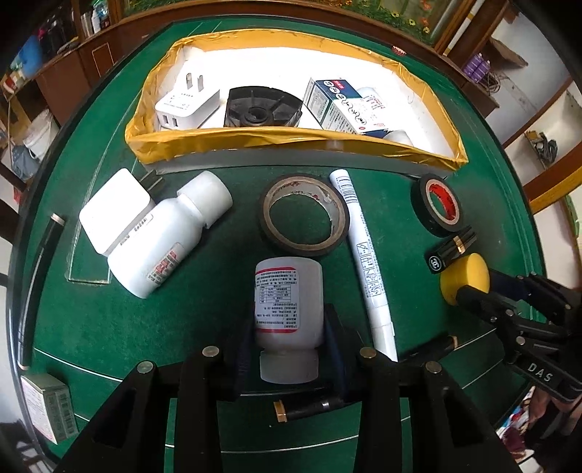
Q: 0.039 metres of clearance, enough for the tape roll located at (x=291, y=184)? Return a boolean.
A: false
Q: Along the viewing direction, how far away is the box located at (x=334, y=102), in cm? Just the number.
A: 14.0
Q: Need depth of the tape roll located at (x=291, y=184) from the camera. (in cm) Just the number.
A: 13.5
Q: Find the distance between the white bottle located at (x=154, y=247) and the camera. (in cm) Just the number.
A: 9.2
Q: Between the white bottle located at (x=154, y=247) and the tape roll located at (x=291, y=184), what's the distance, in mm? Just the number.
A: 88
